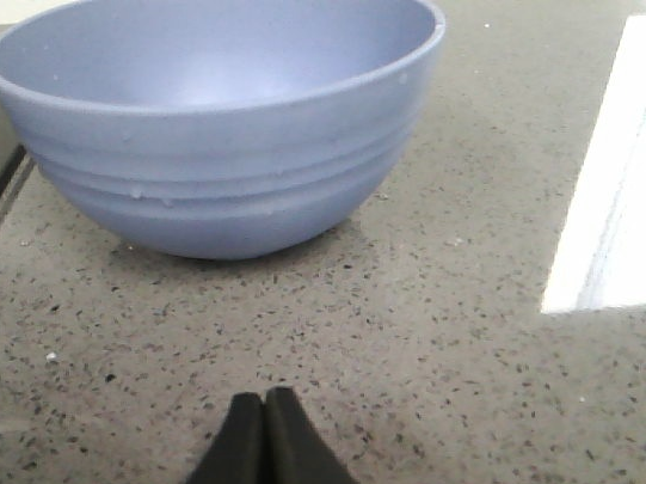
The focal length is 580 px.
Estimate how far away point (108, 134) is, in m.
0.15
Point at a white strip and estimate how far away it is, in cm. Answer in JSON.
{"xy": [604, 193], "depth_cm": 24.7}
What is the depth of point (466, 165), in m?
0.27
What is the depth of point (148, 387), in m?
0.17
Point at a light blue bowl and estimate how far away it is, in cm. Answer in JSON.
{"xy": [217, 120], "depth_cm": 14.3}
